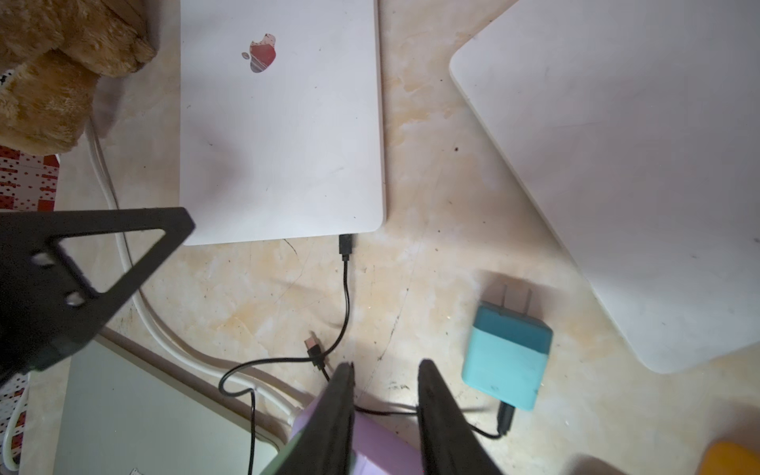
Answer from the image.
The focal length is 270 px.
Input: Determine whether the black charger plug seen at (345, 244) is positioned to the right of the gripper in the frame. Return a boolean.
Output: False
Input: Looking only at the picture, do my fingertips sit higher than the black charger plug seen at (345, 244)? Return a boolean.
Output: False
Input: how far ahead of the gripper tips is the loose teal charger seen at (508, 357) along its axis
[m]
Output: Around 0.044 m
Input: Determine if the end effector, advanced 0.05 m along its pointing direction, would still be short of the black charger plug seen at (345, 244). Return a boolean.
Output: True
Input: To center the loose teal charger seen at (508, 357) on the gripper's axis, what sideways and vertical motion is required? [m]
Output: 0.071 m right; 0.039 m down
